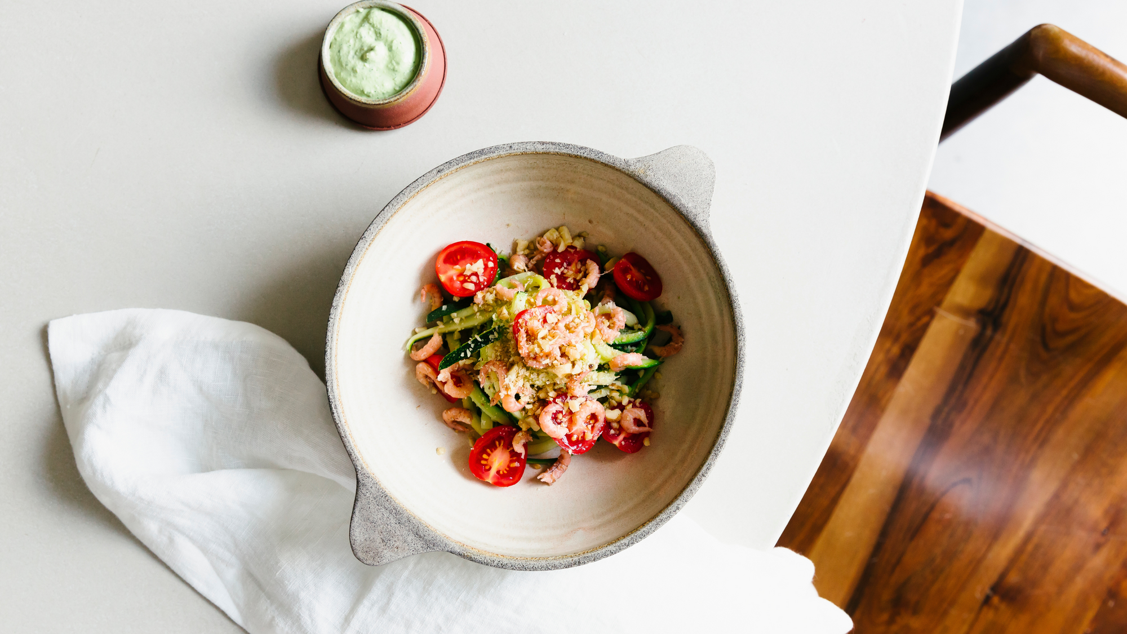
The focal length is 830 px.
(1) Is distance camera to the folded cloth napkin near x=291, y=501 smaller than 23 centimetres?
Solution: No.
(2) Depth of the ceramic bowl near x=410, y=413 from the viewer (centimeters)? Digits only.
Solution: 43.1
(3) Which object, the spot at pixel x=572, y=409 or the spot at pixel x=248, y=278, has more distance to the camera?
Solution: spot at pixel x=248, y=278
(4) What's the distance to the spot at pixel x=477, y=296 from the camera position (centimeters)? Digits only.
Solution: 41.8
